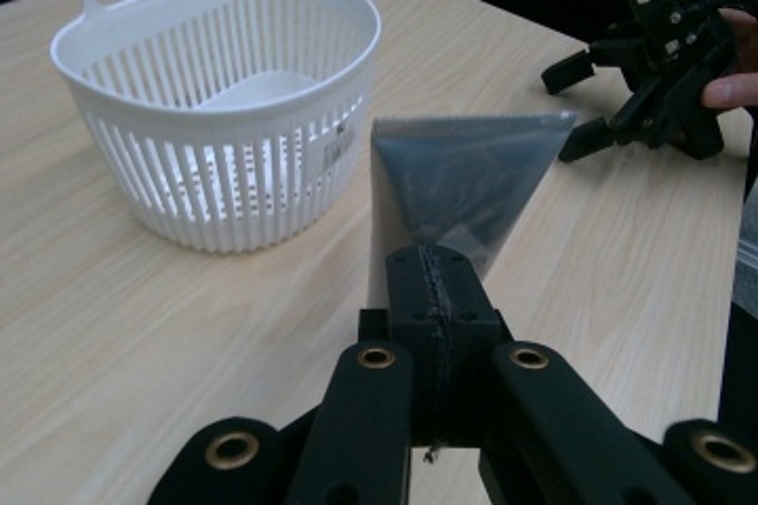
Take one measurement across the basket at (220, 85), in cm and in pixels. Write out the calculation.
Physical span ~ 12.5 cm
Edge pixels: (89, 126), (358, 126)
Span in the image = 358 - 89 = 269 px
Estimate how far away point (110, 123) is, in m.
0.188
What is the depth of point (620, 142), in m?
0.321
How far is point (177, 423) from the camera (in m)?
0.201
